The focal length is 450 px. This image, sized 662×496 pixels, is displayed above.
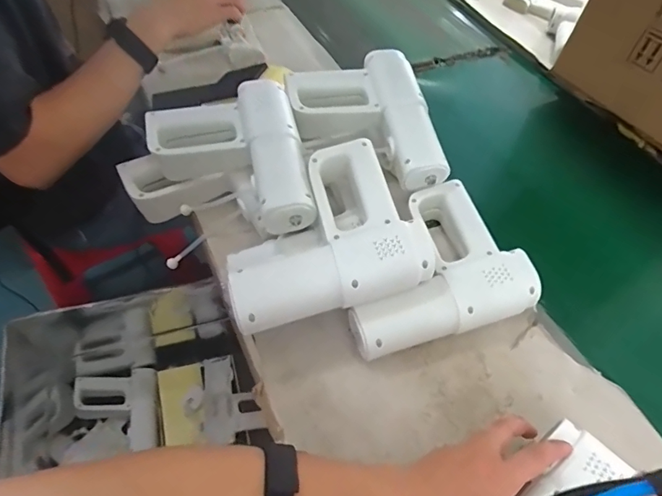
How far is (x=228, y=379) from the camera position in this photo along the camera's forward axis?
1076 millimetres

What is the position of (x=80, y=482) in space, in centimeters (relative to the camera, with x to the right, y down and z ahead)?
(-16.2, 15.1, 28.7)

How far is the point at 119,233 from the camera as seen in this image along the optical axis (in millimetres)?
877

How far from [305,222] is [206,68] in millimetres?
516

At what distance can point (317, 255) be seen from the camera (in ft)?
1.511

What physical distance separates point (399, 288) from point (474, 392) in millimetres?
143

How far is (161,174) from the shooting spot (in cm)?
62.3

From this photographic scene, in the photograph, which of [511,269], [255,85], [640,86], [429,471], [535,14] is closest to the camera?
[429,471]

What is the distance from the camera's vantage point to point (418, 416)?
465 millimetres

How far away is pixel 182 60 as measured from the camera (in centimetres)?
81.3

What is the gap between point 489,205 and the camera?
82.1 centimetres

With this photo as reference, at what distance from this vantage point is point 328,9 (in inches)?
49.88

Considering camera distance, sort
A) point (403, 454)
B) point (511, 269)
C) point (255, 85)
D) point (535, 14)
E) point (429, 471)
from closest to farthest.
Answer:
1. point (429, 471)
2. point (403, 454)
3. point (511, 269)
4. point (255, 85)
5. point (535, 14)

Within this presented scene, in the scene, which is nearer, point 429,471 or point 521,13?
point 429,471

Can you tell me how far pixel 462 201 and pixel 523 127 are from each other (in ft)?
1.356

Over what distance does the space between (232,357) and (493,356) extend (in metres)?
0.798

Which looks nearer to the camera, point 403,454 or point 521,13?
point 403,454

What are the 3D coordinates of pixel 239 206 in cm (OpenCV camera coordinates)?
(-12.0, -5.5, 58.4)

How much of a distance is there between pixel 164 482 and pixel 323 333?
24.3 cm

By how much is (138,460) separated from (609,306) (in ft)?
2.767

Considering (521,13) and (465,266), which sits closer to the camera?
(465,266)

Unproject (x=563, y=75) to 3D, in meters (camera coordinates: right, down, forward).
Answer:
(0.433, -0.321, 0.829)

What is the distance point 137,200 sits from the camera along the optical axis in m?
0.577
